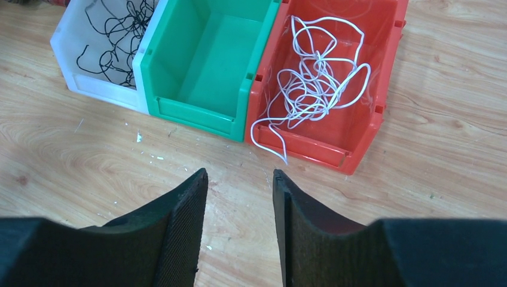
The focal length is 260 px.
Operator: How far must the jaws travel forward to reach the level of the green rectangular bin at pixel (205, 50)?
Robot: about 23.8 centimeters
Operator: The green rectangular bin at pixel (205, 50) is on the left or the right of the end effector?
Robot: left
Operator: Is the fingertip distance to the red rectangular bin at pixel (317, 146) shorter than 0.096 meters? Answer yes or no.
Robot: no
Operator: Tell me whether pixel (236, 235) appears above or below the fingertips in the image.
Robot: below
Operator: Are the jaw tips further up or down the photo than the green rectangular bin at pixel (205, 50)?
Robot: down
